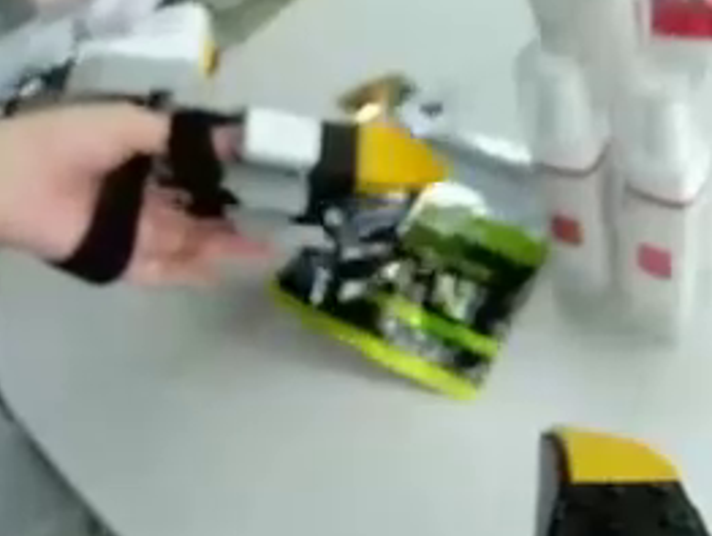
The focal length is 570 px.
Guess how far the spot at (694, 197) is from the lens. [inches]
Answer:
7 inches
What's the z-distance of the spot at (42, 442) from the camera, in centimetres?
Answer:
31 centimetres
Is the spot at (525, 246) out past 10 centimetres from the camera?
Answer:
yep
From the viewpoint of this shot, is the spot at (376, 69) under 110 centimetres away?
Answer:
yep
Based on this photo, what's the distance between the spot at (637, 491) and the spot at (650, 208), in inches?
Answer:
4 inches
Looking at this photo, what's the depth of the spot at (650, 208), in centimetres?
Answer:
18 centimetres
